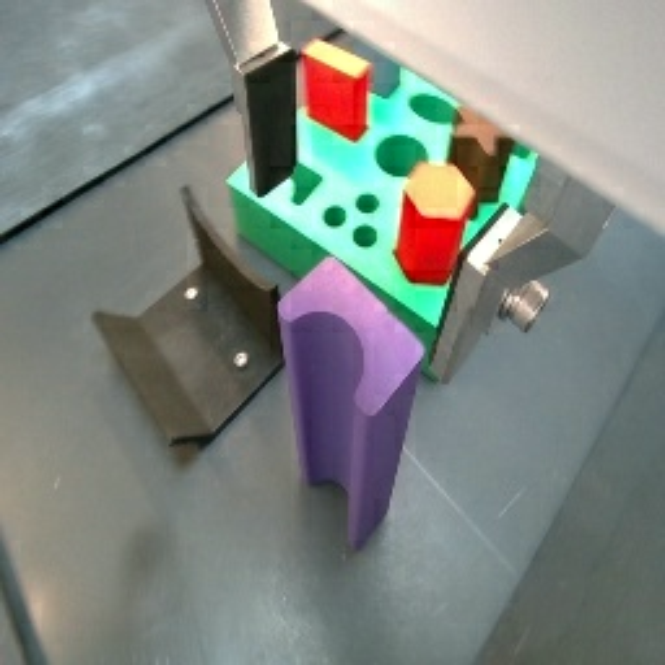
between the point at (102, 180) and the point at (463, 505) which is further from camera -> The point at (102, 180)
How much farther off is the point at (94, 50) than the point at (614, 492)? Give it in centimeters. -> Around 19.0 centimeters
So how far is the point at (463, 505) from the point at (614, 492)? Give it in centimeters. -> Around 9.6 centimeters
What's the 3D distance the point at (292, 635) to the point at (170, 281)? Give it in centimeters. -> Around 25.9 centimeters
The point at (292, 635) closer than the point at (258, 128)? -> No
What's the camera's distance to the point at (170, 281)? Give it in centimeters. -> Around 39.0 centimeters
